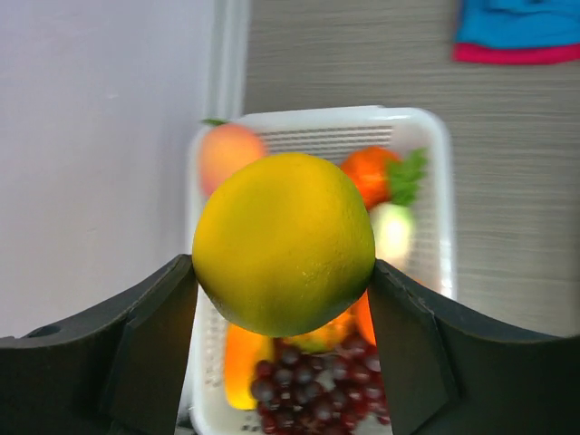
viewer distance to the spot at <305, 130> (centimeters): 37.0
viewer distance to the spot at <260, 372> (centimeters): 35.2
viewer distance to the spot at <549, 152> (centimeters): 41.9
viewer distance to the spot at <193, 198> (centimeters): 37.8
